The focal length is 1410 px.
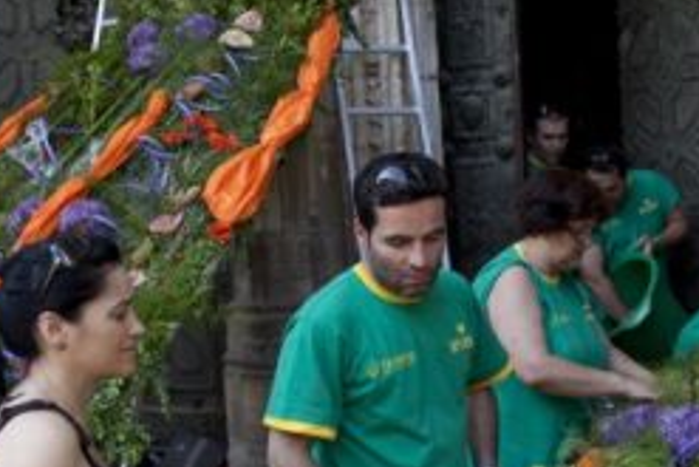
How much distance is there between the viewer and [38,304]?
2.29 m

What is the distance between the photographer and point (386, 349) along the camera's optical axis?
304 cm

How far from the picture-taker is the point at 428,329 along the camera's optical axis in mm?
3133

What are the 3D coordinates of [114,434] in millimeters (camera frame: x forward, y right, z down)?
(3671, -599, 517)

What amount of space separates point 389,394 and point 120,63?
298cm

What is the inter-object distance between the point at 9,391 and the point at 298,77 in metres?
3.05

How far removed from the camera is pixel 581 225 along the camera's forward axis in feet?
12.9

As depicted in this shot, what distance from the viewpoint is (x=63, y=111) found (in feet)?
18.6

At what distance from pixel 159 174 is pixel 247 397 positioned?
167 cm

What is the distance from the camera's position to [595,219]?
4.01 metres

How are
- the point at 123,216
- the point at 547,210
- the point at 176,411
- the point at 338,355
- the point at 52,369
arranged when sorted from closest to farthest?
the point at 52,369 < the point at 338,355 < the point at 547,210 < the point at 123,216 < the point at 176,411

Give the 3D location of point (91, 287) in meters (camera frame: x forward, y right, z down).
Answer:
(2.32, -0.41, 0.09)

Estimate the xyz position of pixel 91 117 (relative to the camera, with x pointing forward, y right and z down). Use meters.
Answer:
(5.46, -0.97, -0.44)

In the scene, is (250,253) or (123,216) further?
(250,253)

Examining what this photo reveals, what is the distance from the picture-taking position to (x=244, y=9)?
5586mm

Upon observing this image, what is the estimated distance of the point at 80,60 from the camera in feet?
18.7

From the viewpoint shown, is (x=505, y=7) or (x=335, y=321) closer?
(x=335, y=321)

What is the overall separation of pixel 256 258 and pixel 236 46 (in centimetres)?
129

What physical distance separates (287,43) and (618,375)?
7.04 ft

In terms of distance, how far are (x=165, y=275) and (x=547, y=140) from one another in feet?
8.00

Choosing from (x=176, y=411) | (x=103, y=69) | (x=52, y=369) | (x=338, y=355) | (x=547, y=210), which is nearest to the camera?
(x=52, y=369)

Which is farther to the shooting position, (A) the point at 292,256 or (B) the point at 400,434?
(A) the point at 292,256

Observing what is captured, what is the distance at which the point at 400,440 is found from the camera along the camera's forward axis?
3060 millimetres
